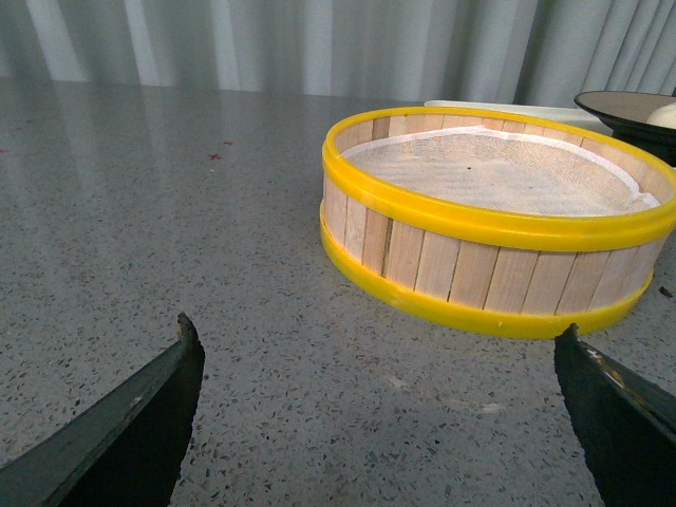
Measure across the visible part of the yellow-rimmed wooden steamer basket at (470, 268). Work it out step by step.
Real size ≈ 18.1 cm
Edge pixels: (324, 194), (659, 250)
Size in pixels = sqrt((659 - 324)^2 + (250 - 194)^2) = 340 px
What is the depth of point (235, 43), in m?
0.68
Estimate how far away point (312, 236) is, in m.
0.30
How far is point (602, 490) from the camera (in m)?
0.09
